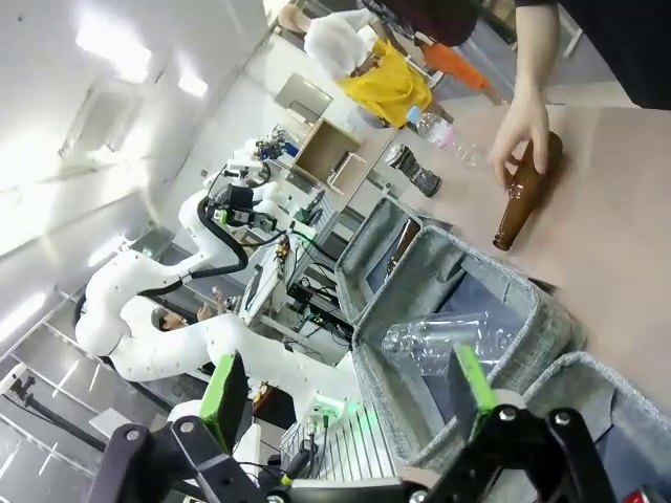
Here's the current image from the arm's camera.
Give the depth of the spot at pixel (428, 457) relative to the camera. No need to be exact.
Approx. 0.3 m.

Camera-to-spot at pixel (109, 186) range? No need to be exact.
Approx. 3.3 m.

Could you figure out which of the spot at pixel (521, 442) and the spot at pixel (384, 101) is farther away?
The spot at pixel (384, 101).

